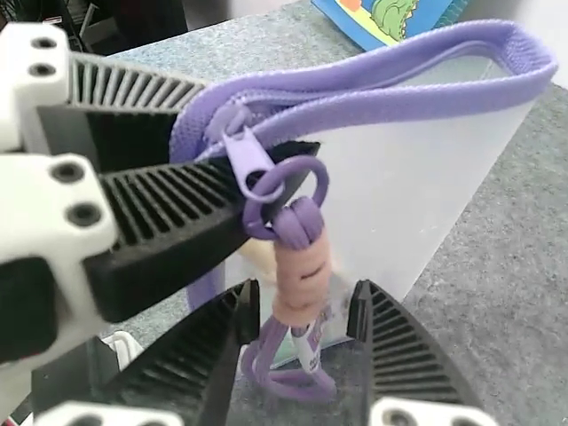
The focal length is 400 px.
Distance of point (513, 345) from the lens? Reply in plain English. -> Roughly 279 mm from the viewpoint.
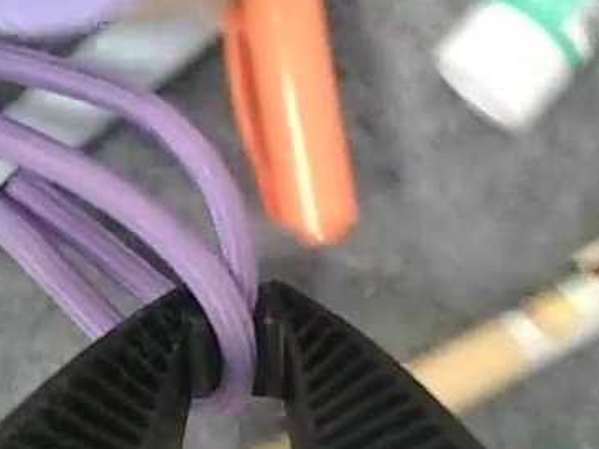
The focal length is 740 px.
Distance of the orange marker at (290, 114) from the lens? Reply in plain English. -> Roughly 110 mm from the viewpoint.
